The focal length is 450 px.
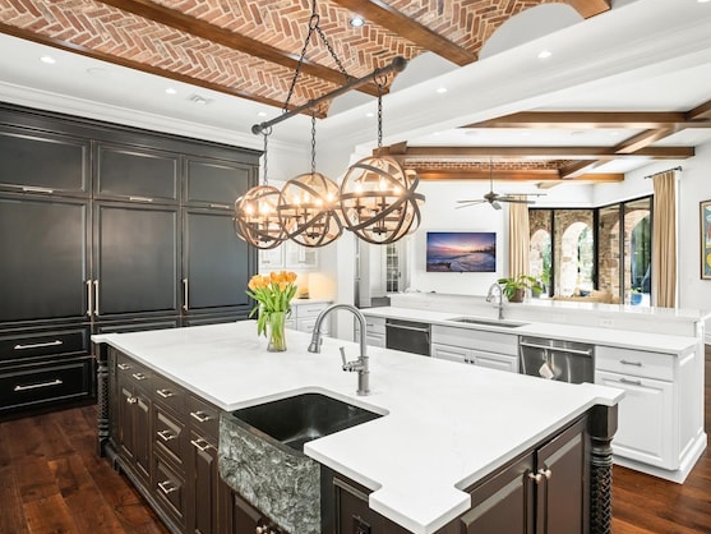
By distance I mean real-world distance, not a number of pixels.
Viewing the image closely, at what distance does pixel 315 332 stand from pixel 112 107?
147 inches

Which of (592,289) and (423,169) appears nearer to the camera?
(423,169)

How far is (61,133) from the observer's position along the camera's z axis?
167 inches

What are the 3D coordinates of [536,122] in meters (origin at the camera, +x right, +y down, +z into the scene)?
(2.06, -1.65, 5.03)

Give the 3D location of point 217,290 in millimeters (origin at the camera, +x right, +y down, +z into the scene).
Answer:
(-1604, 276, 5266)

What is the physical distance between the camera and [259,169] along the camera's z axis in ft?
19.1

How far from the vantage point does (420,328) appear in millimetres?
4317

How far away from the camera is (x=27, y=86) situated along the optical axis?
4.01 metres

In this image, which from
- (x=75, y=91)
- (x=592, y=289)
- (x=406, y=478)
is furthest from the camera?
(x=592, y=289)

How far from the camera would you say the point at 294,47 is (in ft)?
11.6

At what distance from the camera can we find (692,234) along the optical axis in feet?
24.0

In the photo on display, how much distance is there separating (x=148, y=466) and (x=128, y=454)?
0.42 m

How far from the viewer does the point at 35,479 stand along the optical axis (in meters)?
2.95

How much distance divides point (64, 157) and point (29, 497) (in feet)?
9.65

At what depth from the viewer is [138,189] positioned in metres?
4.69

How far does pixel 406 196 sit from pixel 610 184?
9411 mm

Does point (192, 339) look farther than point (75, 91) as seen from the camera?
No

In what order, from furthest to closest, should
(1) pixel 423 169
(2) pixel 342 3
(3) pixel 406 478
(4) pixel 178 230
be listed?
1. (1) pixel 423 169
2. (4) pixel 178 230
3. (2) pixel 342 3
4. (3) pixel 406 478

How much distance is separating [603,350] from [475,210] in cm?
691

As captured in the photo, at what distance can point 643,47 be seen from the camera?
2969 mm

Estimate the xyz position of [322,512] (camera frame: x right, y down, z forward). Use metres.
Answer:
(-0.10, 0.72, 1.31)

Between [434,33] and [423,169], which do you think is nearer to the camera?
[434,33]

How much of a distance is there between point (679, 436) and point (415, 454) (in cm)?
244
